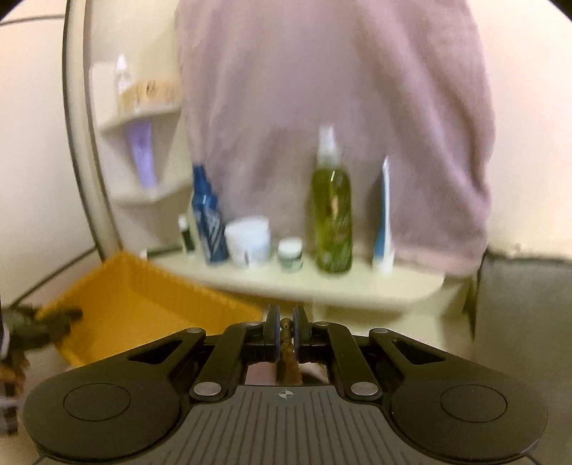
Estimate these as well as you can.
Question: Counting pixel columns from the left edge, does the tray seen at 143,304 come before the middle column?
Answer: Yes.

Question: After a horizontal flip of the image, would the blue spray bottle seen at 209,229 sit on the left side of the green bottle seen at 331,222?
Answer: No.

